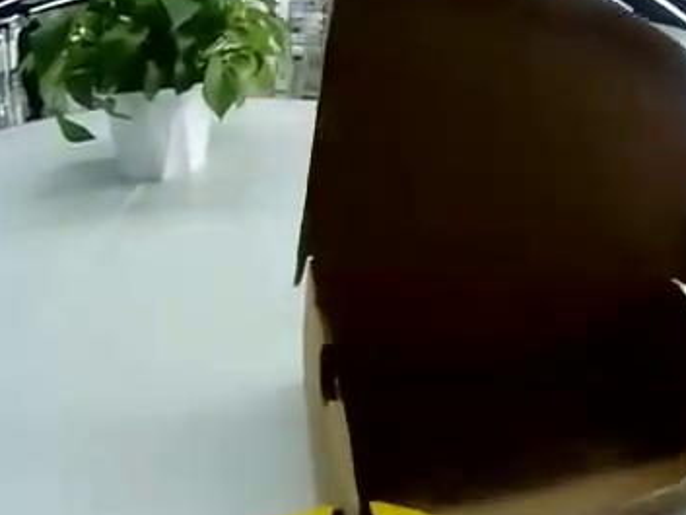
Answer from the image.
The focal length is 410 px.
Give an estimate of the distance between the potted plant @ [160, 47] and the white table @ [47, 368]. Roughly is fine. Answer in a sentence.
My estimate is 35 centimeters.
How much distance lies between the spot at pixel [636, 148] and the brown cardboard shoe box @ [533, 484], point to point? Roughly is fine. Answer in a sentence.
I get 21 centimeters.
Along the viewing direction, how far away is the white table @ [47, 368]? Roughly is fine. Tell me briefly.
Roughly 23 centimeters from the viewpoint.
Give the 3D distance separating the spot at pixel [585, 49] and the spot at pixel [527, 171]. Roughly is fine. Tell me briefly.
Roughly 8 centimeters in a straight line.
